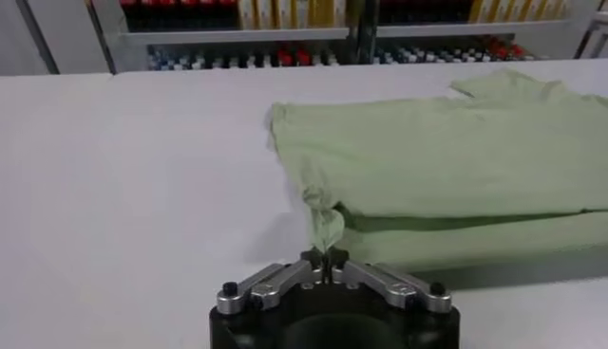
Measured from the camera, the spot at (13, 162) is 37 centimetres away.
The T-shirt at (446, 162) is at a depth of 39 centimetres.
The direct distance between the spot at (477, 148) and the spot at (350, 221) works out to 23 centimetres.
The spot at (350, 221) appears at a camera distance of 31 centimetres.
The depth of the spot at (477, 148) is 41 centimetres.
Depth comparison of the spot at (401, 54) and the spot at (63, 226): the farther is the spot at (401, 54).
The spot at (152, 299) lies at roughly 25 centimetres from the camera.
